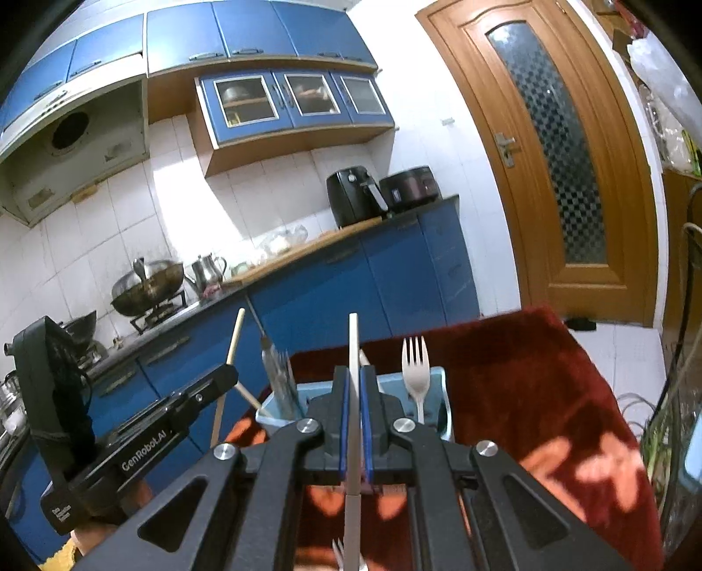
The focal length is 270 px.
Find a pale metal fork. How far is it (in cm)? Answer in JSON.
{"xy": [415, 363], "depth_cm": 24.0}
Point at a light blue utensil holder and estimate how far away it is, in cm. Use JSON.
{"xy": [391, 383], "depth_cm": 25.0}
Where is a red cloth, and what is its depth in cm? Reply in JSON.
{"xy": [525, 389], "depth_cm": 27.3}
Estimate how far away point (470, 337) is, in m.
0.433
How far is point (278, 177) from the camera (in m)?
1.275
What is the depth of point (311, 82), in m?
1.010
